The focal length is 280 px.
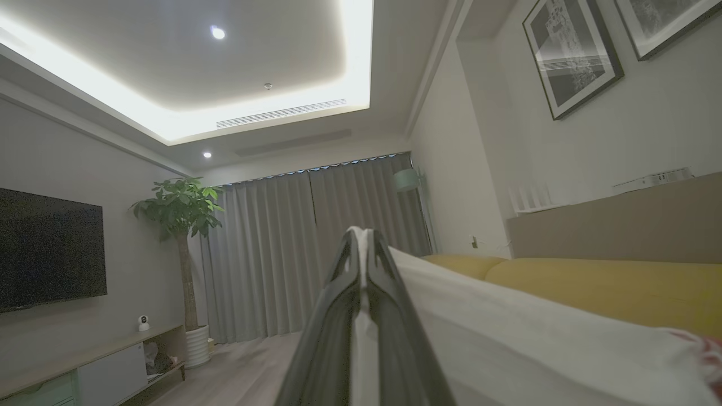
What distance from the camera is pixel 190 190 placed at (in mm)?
2939

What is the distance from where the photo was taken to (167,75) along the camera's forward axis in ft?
7.489

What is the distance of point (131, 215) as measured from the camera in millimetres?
2542

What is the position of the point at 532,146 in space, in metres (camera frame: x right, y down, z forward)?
(1.078, -0.429, 1.709)

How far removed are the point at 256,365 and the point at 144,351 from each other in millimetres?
908

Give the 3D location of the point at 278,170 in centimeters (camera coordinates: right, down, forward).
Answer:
(-111.1, -60.6, 374.8)

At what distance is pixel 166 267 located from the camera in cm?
285.2

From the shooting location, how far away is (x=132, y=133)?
2574 millimetres

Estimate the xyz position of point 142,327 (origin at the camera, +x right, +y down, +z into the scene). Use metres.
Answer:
(-1.940, 1.008, 2.381)

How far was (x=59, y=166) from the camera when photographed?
1948mm

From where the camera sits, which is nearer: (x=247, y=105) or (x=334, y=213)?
(x=247, y=105)

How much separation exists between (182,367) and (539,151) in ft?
11.449

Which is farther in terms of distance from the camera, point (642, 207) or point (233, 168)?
point (233, 168)

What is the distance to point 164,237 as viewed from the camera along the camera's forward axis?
2901 mm

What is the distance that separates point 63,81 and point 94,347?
1.949 m

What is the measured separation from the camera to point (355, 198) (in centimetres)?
372.6

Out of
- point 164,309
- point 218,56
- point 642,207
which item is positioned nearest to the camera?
point 642,207

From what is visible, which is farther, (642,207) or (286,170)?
(286,170)

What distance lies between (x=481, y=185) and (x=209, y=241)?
132.67 inches

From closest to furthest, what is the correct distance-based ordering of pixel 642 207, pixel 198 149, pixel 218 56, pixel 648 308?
pixel 648 308 → pixel 642 207 → pixel 218 56 → pixel 198 149

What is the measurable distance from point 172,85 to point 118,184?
103.8 cm

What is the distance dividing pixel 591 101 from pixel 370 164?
2.740 metres

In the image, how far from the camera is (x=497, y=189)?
1.745 metres
